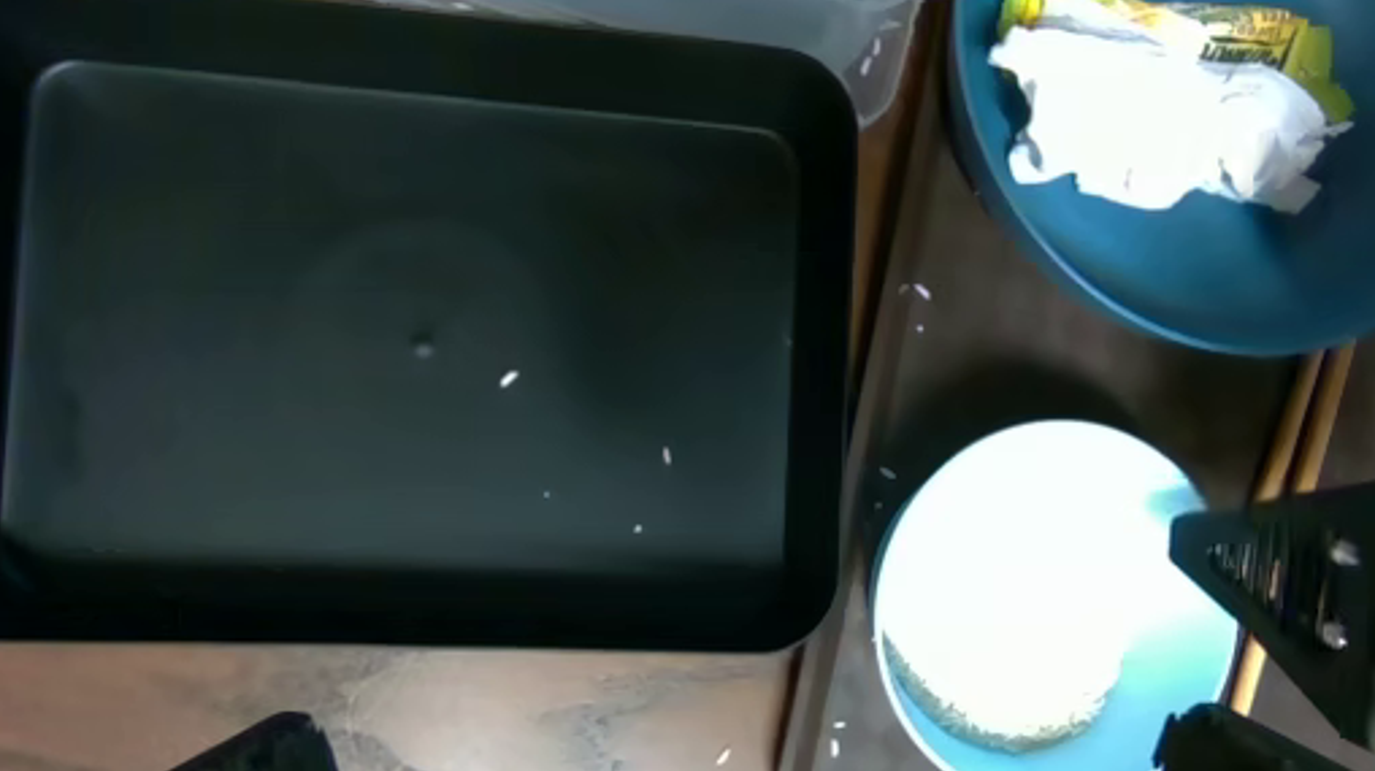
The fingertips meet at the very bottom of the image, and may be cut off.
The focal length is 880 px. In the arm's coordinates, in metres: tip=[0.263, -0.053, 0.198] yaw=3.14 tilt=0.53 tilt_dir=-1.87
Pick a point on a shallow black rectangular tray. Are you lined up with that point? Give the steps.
Shallow black rectangular tray: at (412, 312)
Where the gripper would land: (635, 574)
Offset right in the picture ≈ -0.075 m
Offset up in the picture ≈ 0.088 m
Picture right, in the arm's axes = (cos(yaw), sin(yaw)) = (cos(3.14), sin(3.14)) = (-1.000, 0.002)
Picture up, in the arm's axes = (-sin(yaw), cos(yaw)) = (-0.002, -1.000)
Move = offset right × picture right + offset up × picture up = -0.075 × (-1.000, 0.002) + 0.088 × (-0.002, -1.000) = (0.075, -0.088) m
Goal = tip + move = (0.263, -0.053) + (0.075, -0.088) = (0.338, -0.141) m
Length of the move = √(0.075² + (-0.088)²) = 0.116 m
Lined up (within 0.02 m)? 0.116 ≥ 0.02, so no
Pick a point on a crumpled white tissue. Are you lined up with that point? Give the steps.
Crumpled white tissue: at (1140, 109)
Where the gripper would land: (635, 574)
Offset right in the picture ≈ 0.164 m
Offset up in the picture ≈ 0.158 m
Picture right, in the arm's axes = (cos(yaw), sin(yaw)) = (cos(3.14), sin(3.14)) = (-1.000, 0.002)
Picture up, in the arm's axes = (-sin(yaw), cos(yaw)) = (-0.002, -1.000)
Move = offset right × picture right + offset up × picture up = 0.164 × (-1.000, 0.002) + 0.158 × (-0.002, -1.000) = (-0.164, -0.158) m
Goal = tip + move = (0.263, -0.053) + (-0.164, -0.158) = (0.099, -0.211) m
Length of the move = √((-0.164)² + (-0.158)²) = 0.228 m
Lined up (within 0.02 m)? 0.228 ≥ 0.02, so no
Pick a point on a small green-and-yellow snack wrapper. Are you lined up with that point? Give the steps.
Small green-and-yellow snack wrapper: at (1167, 14)
Where the gripper would land: (635, 574)
Offset right in the picture ≈ 0.183 m
Offset up in the picture ≈ 0.198 m
Picture right, in the arm's axes = (cos(yaw), sin(yaw)) = (cos(3.14), sin(3.14)) = (-1.000, 0.002)
Picture up, in the arm's axes = (-sin(yaw), cos(yaw)) = (-0.002, -1.000)
Move = offset right × picture right + offset up × picture up = 0.183 × (-1.000, 0.002) + 0.198 × (-0.002, -1.000) = (-0.183, -0.198) m
Goal = tip + move = (0.263, -0.053) + (-0.183, -0.198) = (0.080, -0.251) m
Length of the move = √((-0.183)² + (-0.198)²) = 0.270 m
Lined up (within 0.02 m)? 0.270 ≥ 0.02, so no
